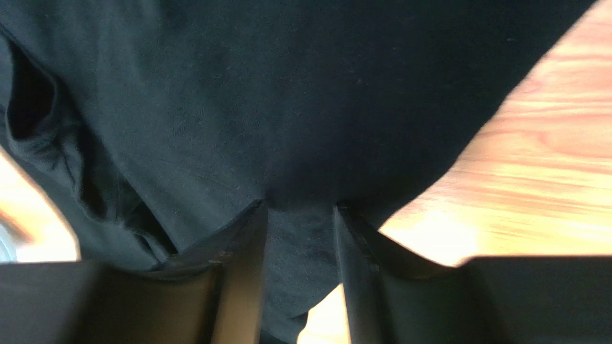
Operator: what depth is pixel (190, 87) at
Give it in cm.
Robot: Somewhere near 13.1cm.
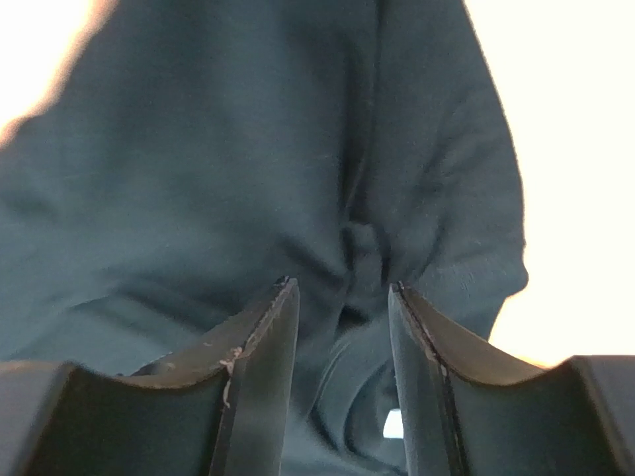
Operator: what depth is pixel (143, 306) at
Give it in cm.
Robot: Somewhere near 20.7cm.
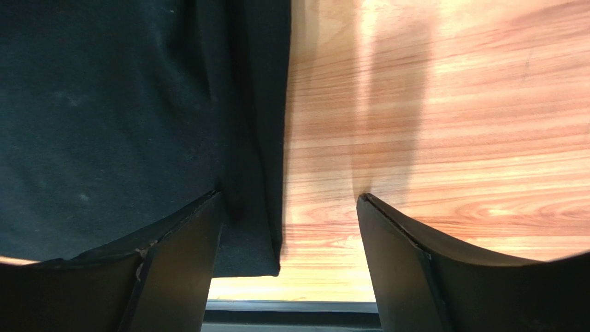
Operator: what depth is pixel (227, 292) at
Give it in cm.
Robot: Somewhere near 20.1cm.
